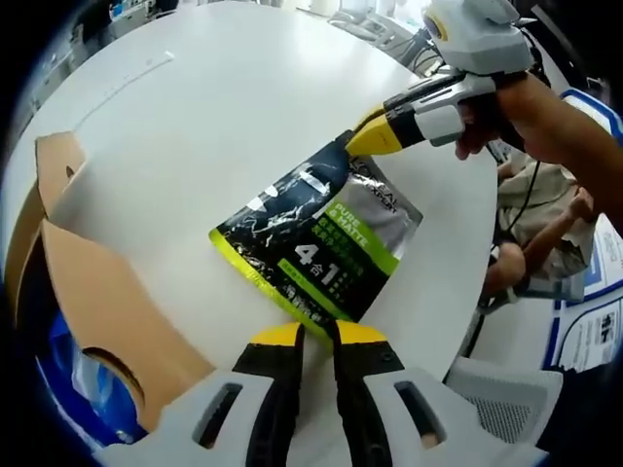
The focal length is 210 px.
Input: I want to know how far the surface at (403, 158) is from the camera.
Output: ~21.5 cm
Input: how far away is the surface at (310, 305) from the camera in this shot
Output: ~13.4 cm
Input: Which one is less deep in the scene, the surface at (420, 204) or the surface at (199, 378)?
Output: the surface at (199, 378)
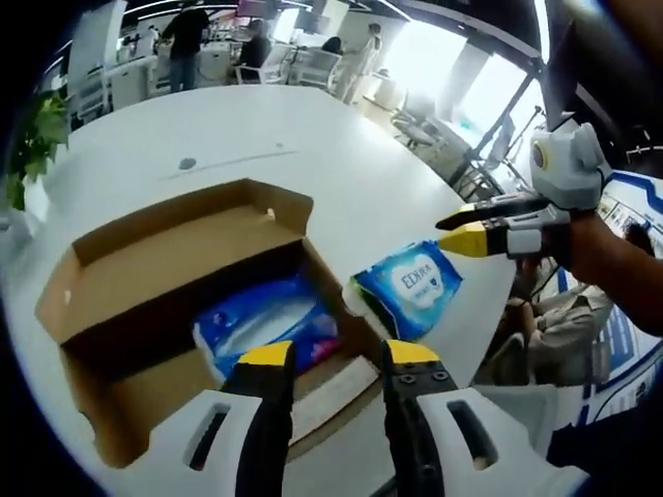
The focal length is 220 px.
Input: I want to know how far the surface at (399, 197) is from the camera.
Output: ~48.1 cm
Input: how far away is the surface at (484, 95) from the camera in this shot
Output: ~281.0 cm
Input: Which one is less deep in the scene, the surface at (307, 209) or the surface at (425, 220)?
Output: the surface at (307, 209)
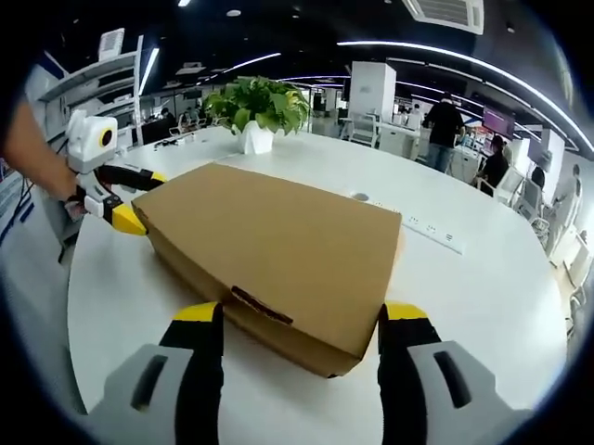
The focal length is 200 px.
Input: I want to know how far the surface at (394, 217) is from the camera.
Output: ~16.9 cm
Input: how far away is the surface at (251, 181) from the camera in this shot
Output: ~22.1 cm
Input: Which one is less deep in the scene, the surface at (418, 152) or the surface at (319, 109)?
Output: the surface at (418, 152)
